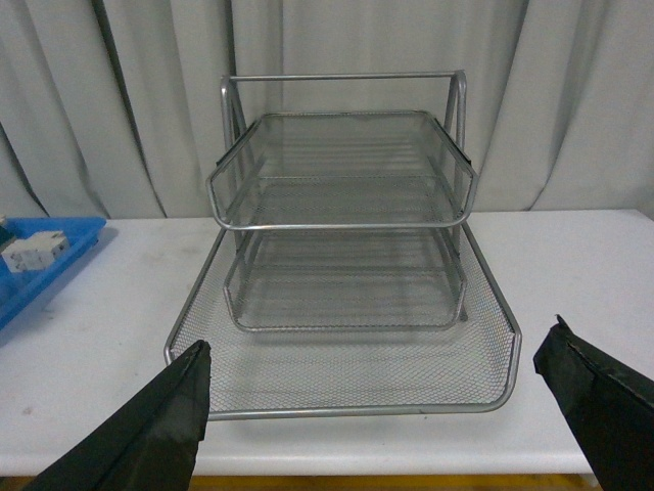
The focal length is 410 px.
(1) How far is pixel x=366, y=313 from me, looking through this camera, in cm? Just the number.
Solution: 50.0
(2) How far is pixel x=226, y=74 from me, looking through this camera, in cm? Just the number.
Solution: 58.5
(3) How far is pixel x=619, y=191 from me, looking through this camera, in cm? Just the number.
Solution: 66.4
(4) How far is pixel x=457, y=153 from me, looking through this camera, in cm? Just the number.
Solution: 40.2
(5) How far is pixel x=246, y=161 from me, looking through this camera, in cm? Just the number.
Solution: 56.0
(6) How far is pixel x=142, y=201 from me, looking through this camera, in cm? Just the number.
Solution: 70.8
